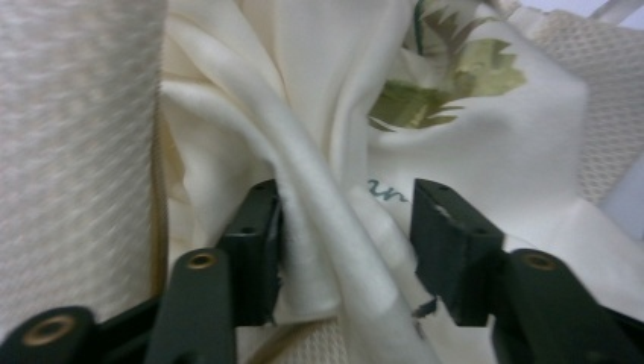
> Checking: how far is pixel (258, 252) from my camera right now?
2.7 inches
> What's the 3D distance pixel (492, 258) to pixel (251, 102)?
2.6 inches
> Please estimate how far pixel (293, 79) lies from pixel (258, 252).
2.0 inches
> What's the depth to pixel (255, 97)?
3.3 inches
